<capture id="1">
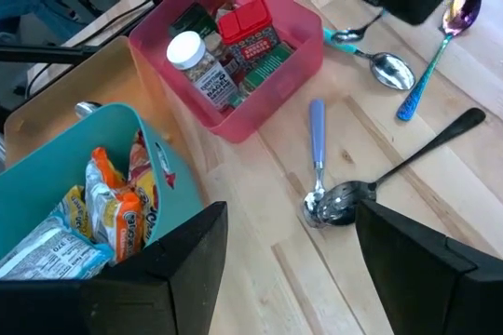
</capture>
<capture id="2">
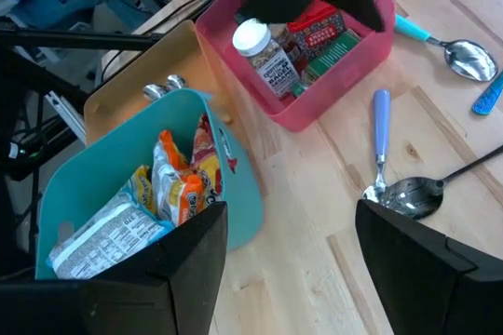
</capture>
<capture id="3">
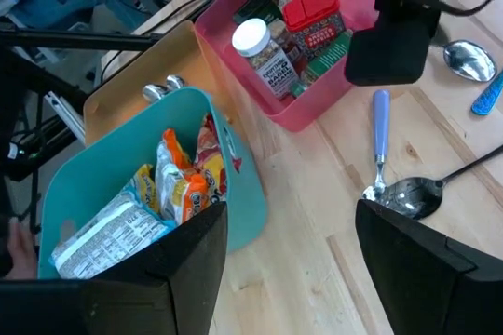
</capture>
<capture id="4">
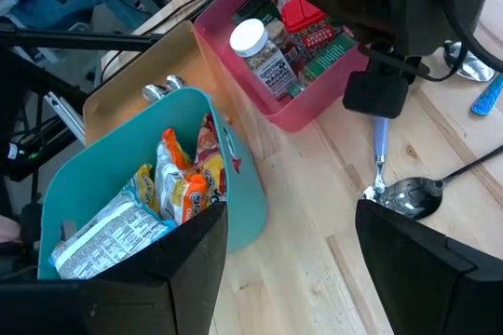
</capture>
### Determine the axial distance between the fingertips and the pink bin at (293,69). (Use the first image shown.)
around 11.3 in

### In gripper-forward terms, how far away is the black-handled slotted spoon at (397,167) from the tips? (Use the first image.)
around 8.3 in

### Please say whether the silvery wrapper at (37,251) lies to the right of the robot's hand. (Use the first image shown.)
no

